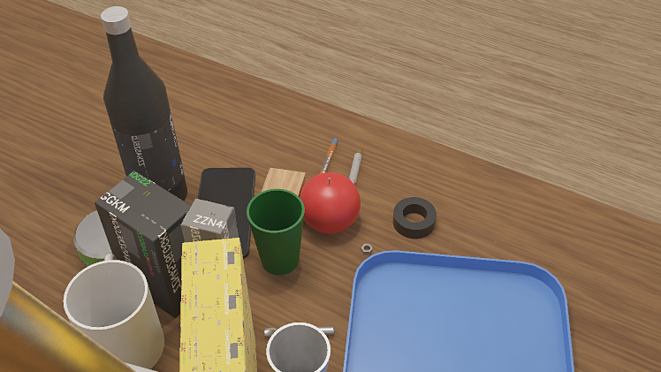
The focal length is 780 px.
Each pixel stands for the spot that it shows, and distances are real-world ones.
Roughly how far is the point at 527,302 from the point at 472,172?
22.4 cm

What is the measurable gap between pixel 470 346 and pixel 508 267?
12.2 centimetres

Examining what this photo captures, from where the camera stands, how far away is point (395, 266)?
39.14 inches

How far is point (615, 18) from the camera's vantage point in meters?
2.412

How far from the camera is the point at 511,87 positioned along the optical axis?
7.224 ft

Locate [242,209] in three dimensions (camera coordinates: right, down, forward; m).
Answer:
(-0.119, 0.032, 1.053)

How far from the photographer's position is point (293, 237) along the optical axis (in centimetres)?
93.2

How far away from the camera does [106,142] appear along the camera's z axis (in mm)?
1155

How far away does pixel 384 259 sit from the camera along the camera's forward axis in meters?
0.992

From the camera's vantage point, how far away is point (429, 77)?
2237 millimetres

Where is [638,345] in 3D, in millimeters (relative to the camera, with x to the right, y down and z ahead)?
(359, 185, 919)

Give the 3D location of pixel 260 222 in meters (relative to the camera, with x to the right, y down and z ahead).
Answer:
(-0.088, 0.045, 0.974)

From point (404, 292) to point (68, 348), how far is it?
1.635 ft

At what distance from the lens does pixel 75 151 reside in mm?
1143

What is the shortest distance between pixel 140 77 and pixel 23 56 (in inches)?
19.35

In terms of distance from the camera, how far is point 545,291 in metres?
0.967
